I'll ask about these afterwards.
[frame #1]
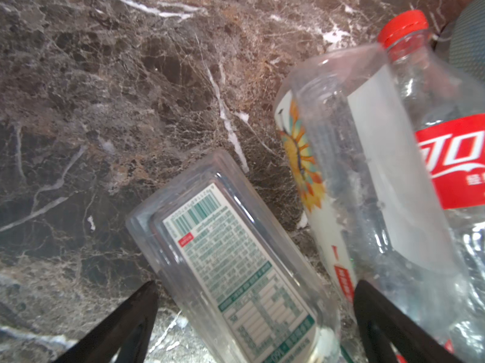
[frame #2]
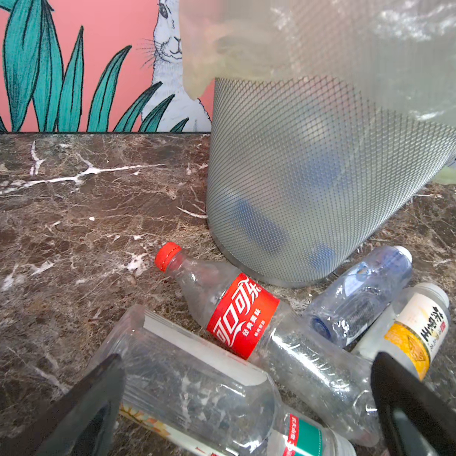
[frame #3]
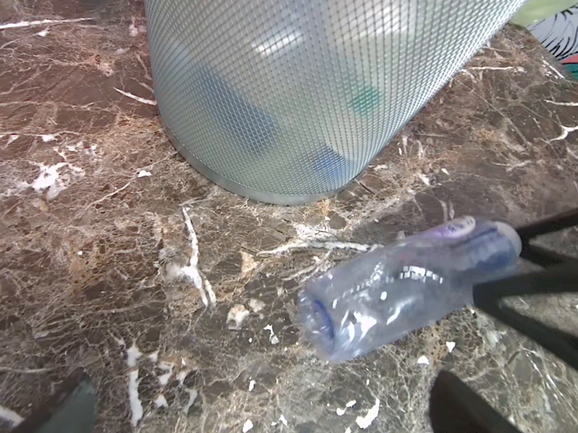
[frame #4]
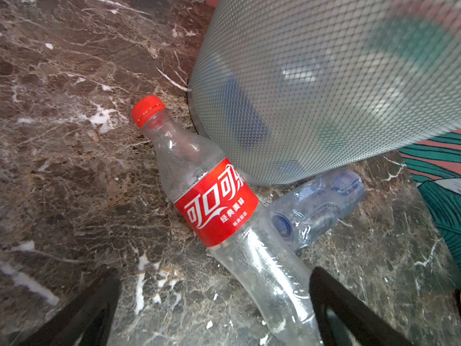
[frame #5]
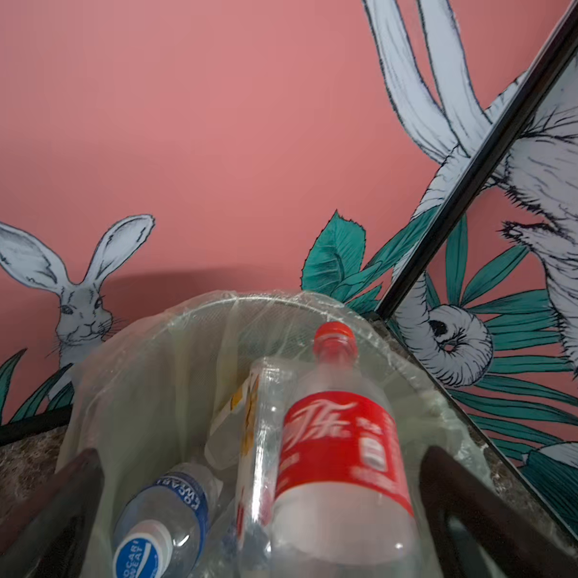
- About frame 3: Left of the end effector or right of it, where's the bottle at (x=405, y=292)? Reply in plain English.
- The bottle at (x=405, y=292)? right.
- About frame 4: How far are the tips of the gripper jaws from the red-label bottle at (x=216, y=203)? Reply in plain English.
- Approximately 6.0 centimetres.
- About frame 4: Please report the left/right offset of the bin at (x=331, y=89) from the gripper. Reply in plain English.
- About 7.9 centimetres right.
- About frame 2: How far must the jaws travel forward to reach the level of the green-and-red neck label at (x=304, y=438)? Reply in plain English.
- Approximately 3.8 centimetres.
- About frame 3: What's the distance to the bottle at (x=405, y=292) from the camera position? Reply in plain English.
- The bottle at (x=405, y=292) sits about 20.8 centimetres away.
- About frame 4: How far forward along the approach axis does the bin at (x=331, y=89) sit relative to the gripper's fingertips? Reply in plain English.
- Estimated 7.2 centimetres.
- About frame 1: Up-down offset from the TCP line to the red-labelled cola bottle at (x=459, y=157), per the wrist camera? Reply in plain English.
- That's 4.6 centimetres up, gripper frame.
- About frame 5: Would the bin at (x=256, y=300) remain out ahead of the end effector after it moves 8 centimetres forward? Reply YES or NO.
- YES
